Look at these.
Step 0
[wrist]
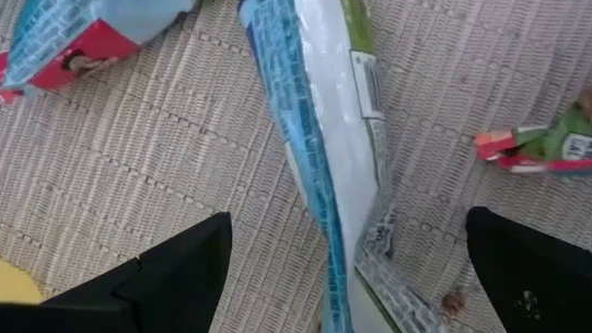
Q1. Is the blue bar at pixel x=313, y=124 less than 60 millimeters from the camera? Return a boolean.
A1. False

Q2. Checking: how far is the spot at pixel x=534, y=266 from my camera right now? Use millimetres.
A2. About 75 millimeters.

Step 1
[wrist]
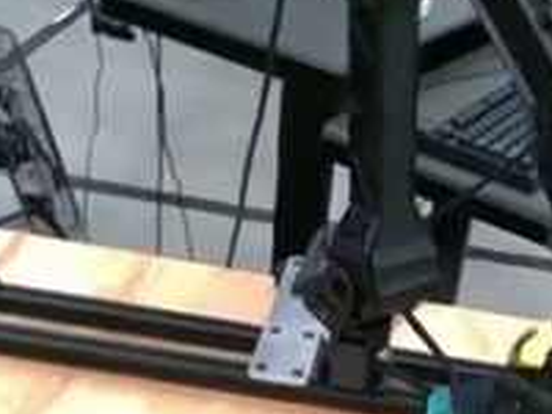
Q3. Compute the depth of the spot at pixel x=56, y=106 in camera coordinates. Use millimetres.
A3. About 3196 millimeters.

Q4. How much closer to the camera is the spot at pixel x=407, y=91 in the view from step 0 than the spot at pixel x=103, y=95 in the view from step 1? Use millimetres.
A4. 3174 millimeters.

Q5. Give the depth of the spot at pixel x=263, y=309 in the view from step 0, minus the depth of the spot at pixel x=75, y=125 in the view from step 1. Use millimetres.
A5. -2955 millimeters.

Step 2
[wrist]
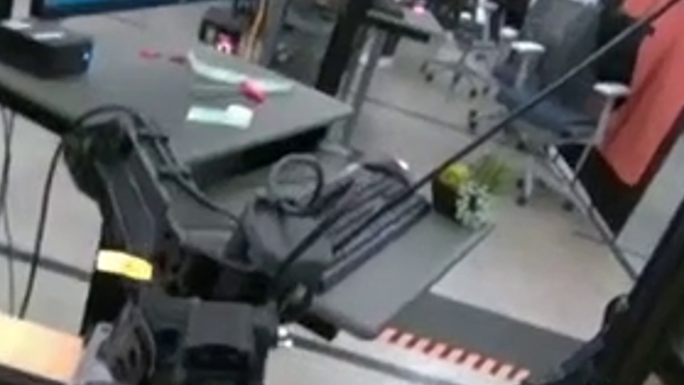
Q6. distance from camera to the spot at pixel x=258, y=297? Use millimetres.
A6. About 559 millimeters.

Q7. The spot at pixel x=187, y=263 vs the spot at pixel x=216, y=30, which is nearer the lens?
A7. The spot at pixel x=187, y=263.

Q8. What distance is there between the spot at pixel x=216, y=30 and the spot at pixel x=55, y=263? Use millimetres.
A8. About 1590 millimeters.

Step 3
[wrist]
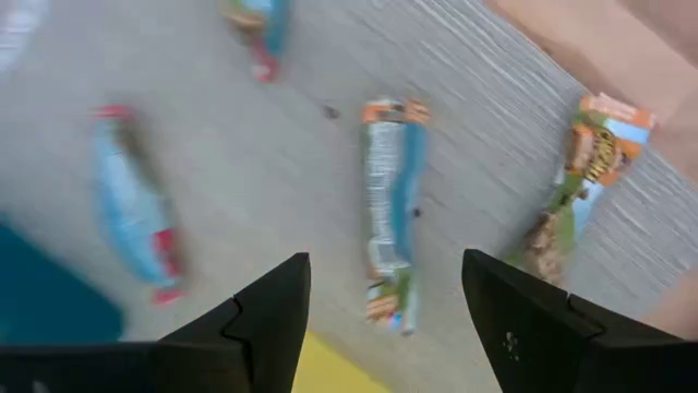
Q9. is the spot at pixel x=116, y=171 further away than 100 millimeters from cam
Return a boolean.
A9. True

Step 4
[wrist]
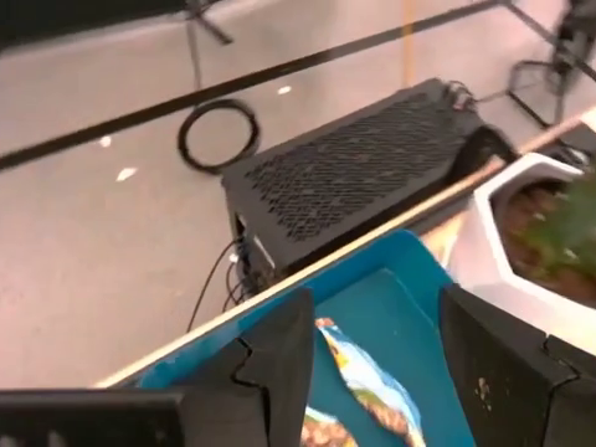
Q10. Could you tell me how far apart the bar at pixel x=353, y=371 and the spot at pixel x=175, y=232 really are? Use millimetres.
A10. About 1109 millimeters.

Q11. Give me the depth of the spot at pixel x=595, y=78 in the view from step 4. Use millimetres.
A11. About 1884 millimeters.

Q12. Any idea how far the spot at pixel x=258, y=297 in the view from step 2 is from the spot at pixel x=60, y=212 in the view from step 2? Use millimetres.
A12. About 2454 millimeters.

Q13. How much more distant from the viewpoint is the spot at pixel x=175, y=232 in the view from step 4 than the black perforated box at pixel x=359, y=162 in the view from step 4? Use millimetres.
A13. About 525 millimeters.

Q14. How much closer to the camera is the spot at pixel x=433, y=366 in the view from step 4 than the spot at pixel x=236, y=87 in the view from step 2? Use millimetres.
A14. 1088 millimeters.

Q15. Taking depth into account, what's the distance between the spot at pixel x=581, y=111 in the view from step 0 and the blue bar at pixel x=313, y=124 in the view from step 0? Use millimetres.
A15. About 67 millimeters.

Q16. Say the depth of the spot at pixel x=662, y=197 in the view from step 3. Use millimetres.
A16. About 236 millimeters.

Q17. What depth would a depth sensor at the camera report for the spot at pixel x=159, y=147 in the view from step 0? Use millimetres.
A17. About 132 millimeters.

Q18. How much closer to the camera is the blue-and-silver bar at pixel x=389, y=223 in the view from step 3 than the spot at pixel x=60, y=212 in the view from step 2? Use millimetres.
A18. 2590 millimeters.

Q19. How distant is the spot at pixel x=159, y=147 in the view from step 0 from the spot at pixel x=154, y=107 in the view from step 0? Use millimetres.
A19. About 15 millimeters.

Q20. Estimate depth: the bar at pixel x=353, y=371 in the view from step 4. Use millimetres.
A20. About 332 millimeters.

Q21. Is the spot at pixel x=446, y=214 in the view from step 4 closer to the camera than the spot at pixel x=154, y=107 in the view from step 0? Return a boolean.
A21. False

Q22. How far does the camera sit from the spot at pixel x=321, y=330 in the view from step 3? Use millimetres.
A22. About 259 millimeters.

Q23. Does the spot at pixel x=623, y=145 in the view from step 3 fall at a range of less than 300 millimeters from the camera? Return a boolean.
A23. True

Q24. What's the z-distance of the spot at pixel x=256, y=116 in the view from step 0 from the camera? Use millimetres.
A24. About 123 millimeters.

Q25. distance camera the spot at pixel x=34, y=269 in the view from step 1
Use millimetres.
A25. About 892 millimeters.

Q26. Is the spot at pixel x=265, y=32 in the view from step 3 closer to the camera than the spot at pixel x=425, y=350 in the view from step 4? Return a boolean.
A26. True

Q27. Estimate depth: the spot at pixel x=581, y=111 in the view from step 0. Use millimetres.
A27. About 84 millimeters.

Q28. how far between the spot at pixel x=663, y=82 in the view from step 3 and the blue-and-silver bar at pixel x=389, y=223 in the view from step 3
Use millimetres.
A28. About 199 millimeters.

